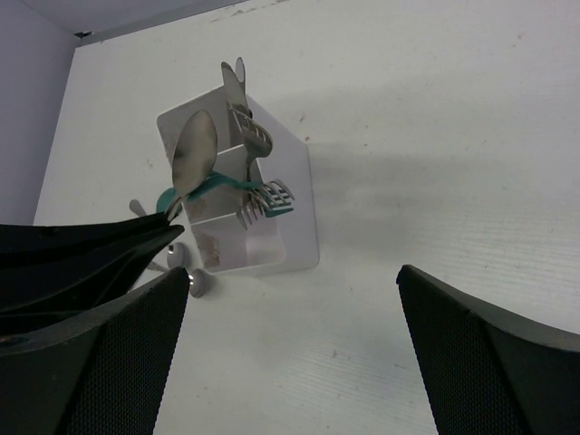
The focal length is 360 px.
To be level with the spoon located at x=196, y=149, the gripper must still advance 8.1 cm.
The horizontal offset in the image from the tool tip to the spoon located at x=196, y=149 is 5.7 cm to the left.
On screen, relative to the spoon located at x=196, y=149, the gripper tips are lower.
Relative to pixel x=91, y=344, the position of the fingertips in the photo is higher.
